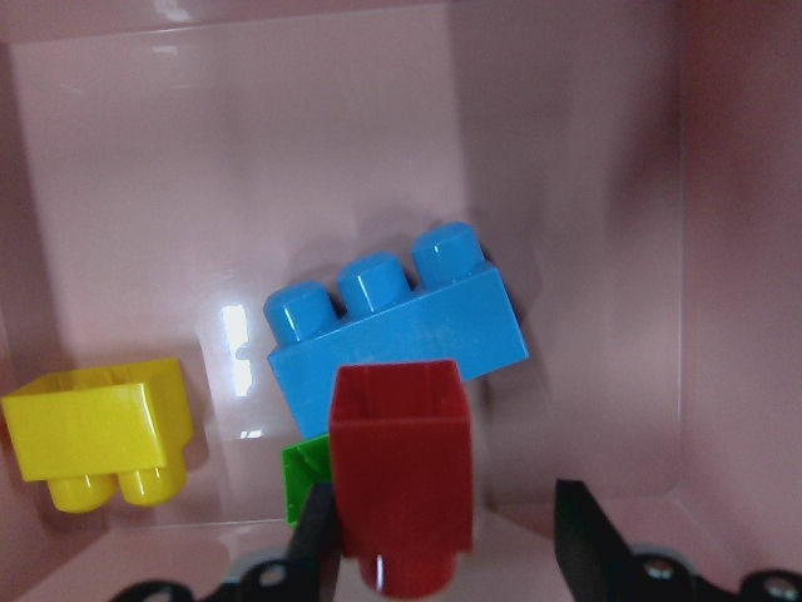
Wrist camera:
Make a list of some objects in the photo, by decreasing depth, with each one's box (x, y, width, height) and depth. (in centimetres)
- pink plastic box: [0, 0, 802, 602]; 24.4 cm
- yellow toy block: [1, 359, 191, 154]; 23.6 cm
- green toy block: [282, 434, 50, 94]; 23.5 cm
- blue toy block: [264, 222, 264, 216]; 22.2 cm

